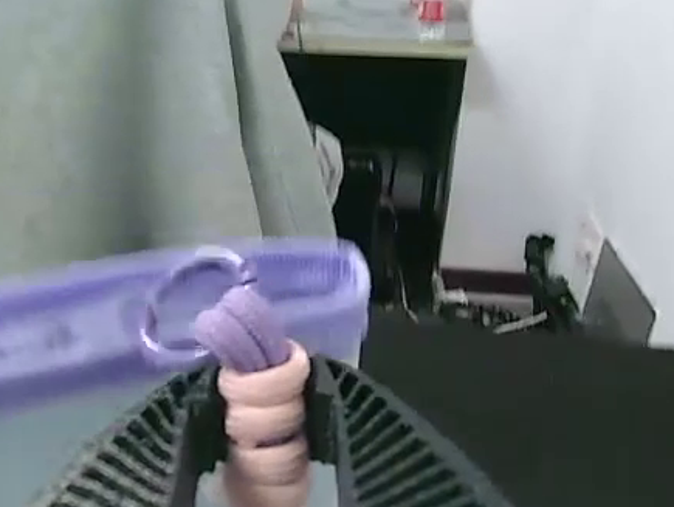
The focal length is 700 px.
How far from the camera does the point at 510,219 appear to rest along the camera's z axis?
1.70 m

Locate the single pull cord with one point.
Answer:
[251,329]

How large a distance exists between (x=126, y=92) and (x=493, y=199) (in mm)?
1175

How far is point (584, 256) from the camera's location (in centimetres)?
137.3

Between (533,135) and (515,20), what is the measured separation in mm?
248

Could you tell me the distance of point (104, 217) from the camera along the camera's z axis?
742 mm

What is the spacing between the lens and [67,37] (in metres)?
0.65

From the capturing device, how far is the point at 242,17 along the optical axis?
69.2cm

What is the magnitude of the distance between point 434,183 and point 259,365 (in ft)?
5.37

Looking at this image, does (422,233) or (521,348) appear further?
(422,233)

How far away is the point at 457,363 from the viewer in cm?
43.7

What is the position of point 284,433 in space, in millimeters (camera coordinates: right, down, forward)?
(-9, 31, 122)

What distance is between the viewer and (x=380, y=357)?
1.451ft

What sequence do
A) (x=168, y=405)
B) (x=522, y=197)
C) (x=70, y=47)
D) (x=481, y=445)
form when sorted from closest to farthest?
(x=168, y=405) < (x=481, y=445) < (x=70, y=47) < (x=522, y=197)

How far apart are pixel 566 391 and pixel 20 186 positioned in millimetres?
550

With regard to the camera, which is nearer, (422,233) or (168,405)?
(168,405)

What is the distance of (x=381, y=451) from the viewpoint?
0.332 feet

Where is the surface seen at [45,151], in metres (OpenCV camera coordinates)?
(-0.288, -0.101, 0.686)
